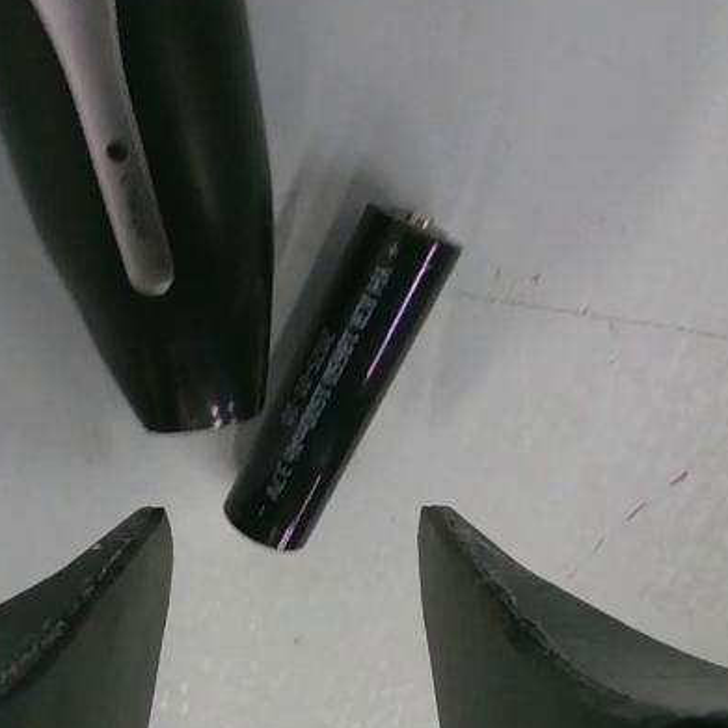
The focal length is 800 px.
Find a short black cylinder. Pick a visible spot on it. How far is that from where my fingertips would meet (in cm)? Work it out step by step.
Where the fingertips would meet: at (291, 526), depth: about 14.9 cm
Short black cylinder: at (401, 256), depth: about 13.3 cm
Forward = object depth - fingertip depth = 13.3 - 14.9 = -1.6 cm
Right of the fingertips: about 1.8 cm
Down from the fingertips: about -4.7 cm
Straight-line distance = sqrt(forward^2 + right^2 + down^2) = sqrt((-1.6)^2 + 1.8^2 + (-4.7)^2) = 5.3 cm
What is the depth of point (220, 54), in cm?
10.6
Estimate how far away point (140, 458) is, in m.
0.164
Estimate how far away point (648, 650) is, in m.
0.080
